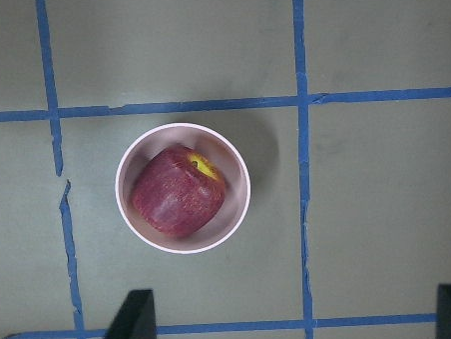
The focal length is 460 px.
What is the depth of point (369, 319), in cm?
48.5
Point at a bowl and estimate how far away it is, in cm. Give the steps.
Pixel: (200, 138)
Edge pixels: (116, 188), (249, 188)
Size in the image = 249 - 116 = 133 px
Real size ≈ 11.8 cm
Distance from the camera = focal length × real size / size in the image = 460 × 11.8 / 133 = 40.8 cm
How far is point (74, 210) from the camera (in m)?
0.467
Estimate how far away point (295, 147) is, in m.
0.455
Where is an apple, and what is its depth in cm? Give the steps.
Pixel: (180, 188)
Edge pixels: (148, 221), (208, 161)
Size in the image = √((208 - 148)² + (221 - 161)²) = 85 px
Real size ≈ 7.5 cm
Distance from the camera = focal length × real size / size in the image = 460 × 7.5 / 85 = 40.6 cm
